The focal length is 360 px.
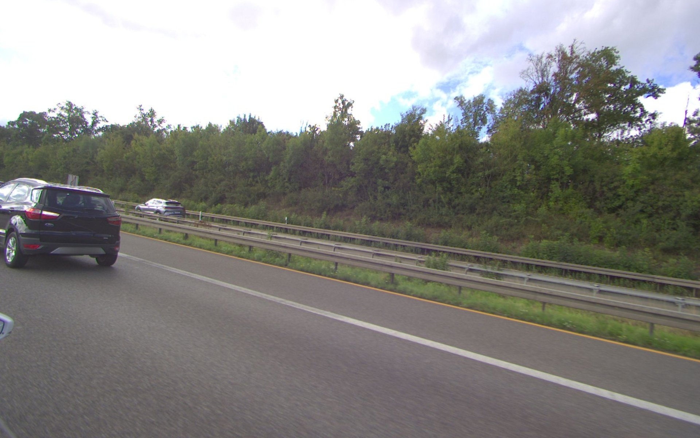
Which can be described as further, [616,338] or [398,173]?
[398,173]

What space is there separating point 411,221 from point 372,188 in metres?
5.12

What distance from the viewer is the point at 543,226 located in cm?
2277

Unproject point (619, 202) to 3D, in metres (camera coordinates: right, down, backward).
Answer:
(16.13, -1.55, -21.66)

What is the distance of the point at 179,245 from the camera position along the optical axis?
14.6m

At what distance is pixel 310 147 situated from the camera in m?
36.6

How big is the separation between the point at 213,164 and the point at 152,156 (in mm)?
14248

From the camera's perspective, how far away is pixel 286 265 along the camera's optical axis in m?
12.3

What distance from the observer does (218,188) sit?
36.0 metres

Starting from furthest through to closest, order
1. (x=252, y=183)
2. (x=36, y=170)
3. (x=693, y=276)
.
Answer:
(x=36, y=170)
(x=252, y=183)
(x=693, y=276)

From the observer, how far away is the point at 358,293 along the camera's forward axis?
8.85 m

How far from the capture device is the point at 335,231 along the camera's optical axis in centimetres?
2754

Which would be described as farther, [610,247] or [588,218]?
[588,218]

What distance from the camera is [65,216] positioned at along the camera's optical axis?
6005 mm

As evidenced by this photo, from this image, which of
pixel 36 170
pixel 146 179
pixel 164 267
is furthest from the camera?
pixel 36 170

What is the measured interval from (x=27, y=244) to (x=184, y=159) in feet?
136

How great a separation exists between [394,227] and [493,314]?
61.9 ft

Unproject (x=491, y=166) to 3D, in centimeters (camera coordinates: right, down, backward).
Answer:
(1022, -440, -2623)

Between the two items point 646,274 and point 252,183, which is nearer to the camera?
point 646,274

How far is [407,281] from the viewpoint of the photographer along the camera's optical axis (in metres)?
11.0

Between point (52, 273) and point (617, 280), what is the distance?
22.6 metres

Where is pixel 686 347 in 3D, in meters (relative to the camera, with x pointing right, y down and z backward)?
(6.48, 2.21, -6.97)

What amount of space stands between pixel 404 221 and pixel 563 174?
1092 cm
